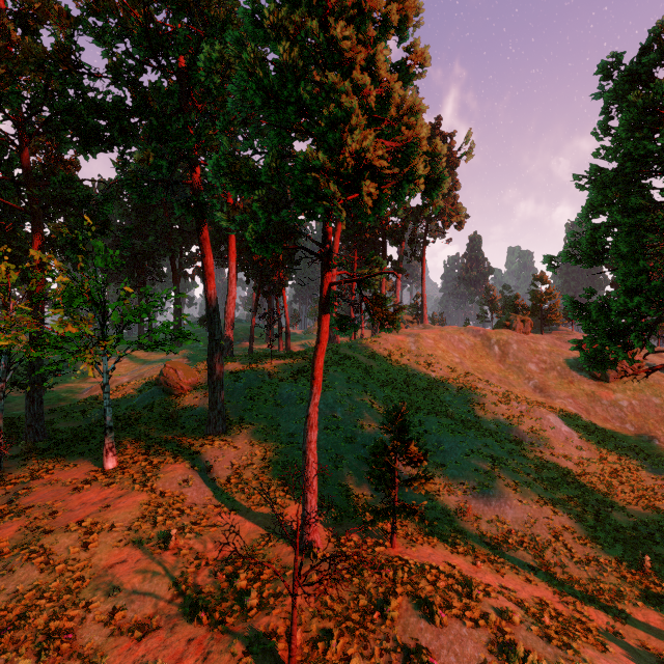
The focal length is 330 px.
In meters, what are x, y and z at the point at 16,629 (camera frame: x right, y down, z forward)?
(-8.77, 8.25, 9.22)

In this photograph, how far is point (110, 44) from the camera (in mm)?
20641

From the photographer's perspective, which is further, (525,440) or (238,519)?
(525,440)

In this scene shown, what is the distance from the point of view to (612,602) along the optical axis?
14859 mm

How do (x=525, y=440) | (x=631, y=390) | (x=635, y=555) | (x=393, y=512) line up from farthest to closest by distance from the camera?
(x=631, y=390)
(x=525, y=440)
(x=635, y=555)
(x=393, y=512)

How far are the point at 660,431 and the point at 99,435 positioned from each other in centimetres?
4586

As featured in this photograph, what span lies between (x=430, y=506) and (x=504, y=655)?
32.8 feet

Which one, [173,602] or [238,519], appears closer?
[173,602]

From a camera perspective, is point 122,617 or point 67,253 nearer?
point 122,617

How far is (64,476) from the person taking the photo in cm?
1694

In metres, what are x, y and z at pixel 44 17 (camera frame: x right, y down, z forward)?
(-18.94, -20.72, 21.84)

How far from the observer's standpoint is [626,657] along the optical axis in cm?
1173

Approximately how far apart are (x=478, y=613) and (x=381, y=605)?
316 cm

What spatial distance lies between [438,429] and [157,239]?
44.9 metres

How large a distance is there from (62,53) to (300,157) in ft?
58.6

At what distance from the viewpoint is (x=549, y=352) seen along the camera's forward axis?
135ft

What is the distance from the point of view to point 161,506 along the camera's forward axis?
1431cm

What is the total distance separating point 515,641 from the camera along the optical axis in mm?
9727

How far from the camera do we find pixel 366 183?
871cm

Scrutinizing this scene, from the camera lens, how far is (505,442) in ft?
84.2

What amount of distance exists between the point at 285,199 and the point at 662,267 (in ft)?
127

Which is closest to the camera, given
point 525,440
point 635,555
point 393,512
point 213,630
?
point 213,630

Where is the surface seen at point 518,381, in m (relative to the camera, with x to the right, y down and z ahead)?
(21.12, 5.59, 37.66)
